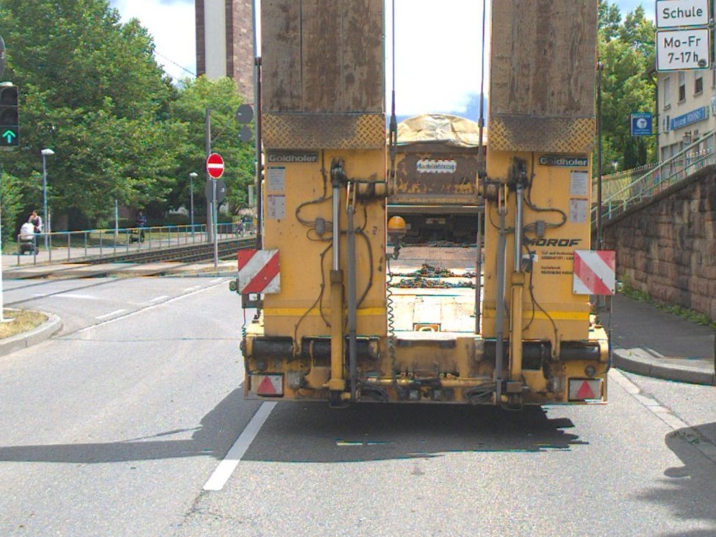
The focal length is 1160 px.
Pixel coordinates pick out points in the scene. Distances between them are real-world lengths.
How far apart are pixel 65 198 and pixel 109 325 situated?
43521 millimetres

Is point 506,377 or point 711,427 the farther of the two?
point 711,427

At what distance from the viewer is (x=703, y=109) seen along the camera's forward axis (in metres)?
45.8

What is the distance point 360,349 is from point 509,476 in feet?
4.47

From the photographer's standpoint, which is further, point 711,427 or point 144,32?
point 144,32

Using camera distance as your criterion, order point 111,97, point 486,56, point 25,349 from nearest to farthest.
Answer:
1. point 486,56
2. point 25,349
3. point 111,97

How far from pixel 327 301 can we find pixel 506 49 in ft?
6.50

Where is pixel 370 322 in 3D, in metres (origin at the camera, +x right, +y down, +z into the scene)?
(0.09, 0.35, 7.76)

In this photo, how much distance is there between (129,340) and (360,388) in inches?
292

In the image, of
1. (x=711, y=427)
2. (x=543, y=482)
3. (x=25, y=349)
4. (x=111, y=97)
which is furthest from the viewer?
(x=111, y=97)

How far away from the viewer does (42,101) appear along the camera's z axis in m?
53.7

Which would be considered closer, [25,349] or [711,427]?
[711,427]

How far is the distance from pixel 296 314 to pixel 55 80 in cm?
5610

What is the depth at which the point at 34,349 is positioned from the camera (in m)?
13.4

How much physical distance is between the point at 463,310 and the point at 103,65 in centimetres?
5222

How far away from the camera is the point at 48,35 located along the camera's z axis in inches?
2241

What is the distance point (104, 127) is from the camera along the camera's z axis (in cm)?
5501

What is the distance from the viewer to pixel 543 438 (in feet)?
26.2

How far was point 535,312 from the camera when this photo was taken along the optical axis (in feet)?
25.6

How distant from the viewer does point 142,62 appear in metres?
56.6

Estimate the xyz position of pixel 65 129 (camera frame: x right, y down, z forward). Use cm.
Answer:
(-1367, -620, 5518)

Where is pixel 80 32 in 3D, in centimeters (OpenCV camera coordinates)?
(-1298, -1054, 5489)

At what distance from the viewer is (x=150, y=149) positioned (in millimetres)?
60719
